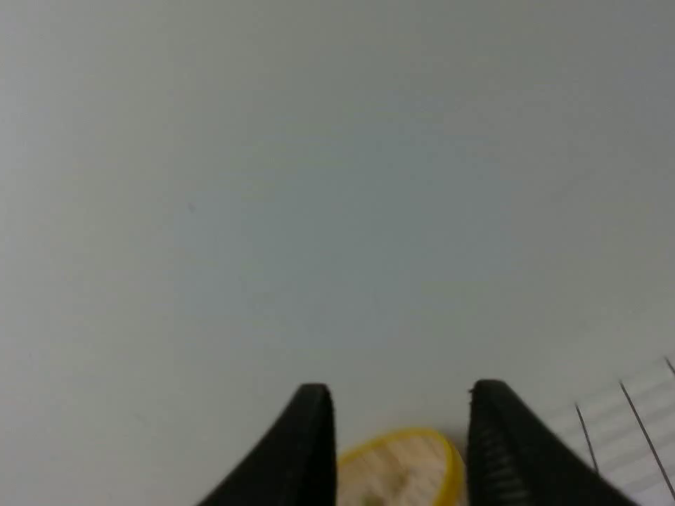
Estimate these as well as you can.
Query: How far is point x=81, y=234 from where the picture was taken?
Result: Roughly 679 mm from the viewpoint.
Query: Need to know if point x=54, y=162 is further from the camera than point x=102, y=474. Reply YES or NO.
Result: NO
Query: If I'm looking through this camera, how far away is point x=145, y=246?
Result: About 668 mm from the camera.
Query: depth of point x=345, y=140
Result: Looks like 595 mm.
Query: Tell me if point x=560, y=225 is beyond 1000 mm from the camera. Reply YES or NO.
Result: NO
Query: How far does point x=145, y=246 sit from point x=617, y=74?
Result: About 476 mm, straight-line.
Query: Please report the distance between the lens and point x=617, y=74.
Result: Estimated at 528 mm.
